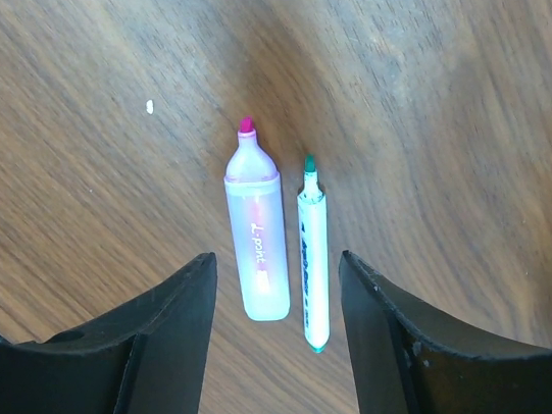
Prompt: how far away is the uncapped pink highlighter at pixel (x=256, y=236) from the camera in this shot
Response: Approx. 0.179 metres.

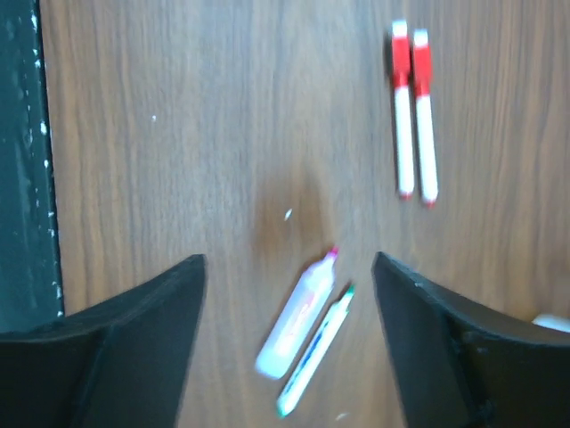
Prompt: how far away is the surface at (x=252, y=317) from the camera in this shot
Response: Approx. 0.257 metres.

